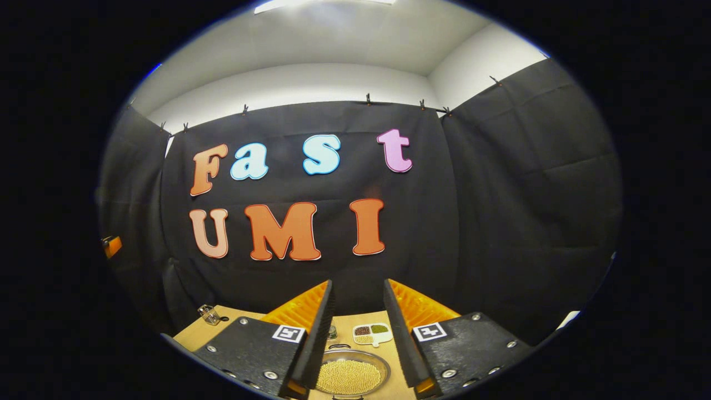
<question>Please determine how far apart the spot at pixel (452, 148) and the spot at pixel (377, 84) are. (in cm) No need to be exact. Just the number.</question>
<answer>124</answer>
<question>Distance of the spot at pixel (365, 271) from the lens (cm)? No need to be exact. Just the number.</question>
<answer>82</answer>
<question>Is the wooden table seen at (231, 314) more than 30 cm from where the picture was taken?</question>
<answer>Yes</answer>
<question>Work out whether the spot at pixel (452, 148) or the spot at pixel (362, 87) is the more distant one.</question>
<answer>spot at pixel (362, 87)</answer>
